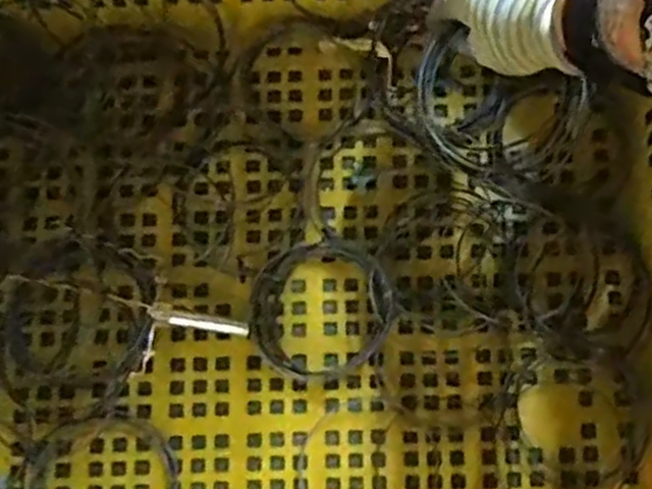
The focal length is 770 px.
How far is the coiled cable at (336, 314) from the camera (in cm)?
64.1
